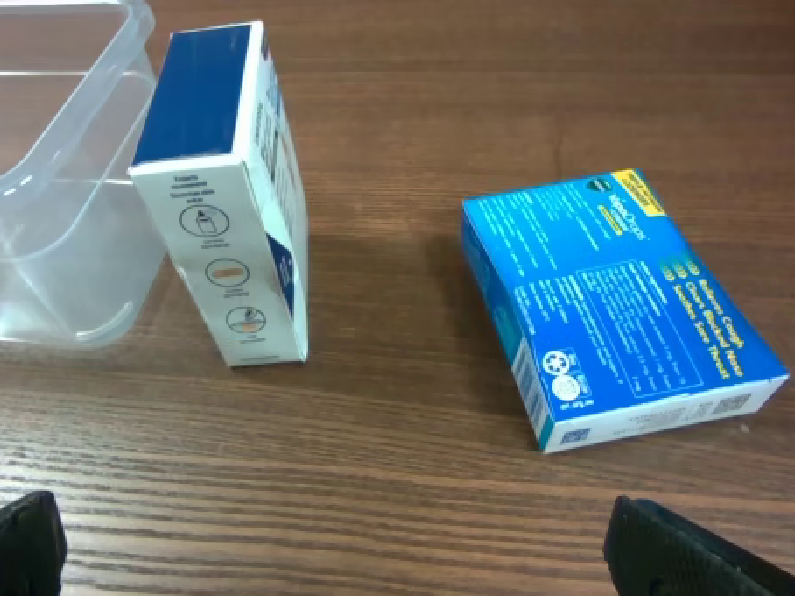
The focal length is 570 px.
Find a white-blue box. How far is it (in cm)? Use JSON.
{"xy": [226, 193], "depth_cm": 16.6}
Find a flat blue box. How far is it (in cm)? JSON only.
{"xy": [619, 312], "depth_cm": 20.6}
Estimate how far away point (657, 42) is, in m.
0.366
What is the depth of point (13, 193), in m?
0.178
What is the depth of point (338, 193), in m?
0.305
